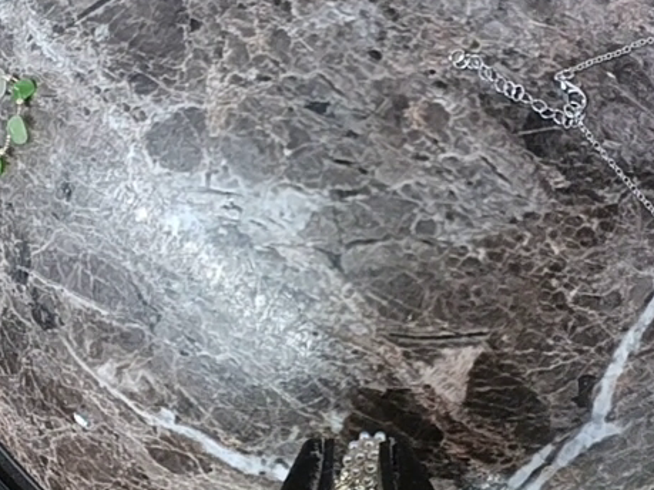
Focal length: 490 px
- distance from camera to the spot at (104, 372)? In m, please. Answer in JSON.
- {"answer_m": 0.124}
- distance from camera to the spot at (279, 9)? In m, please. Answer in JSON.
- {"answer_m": 0.105}
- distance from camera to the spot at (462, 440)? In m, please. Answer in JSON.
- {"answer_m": 0.108}
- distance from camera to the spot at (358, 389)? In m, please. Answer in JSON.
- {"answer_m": 0.111}
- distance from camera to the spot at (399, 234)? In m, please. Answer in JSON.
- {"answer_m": 0.105}
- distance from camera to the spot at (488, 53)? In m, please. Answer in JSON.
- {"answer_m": 0.097}
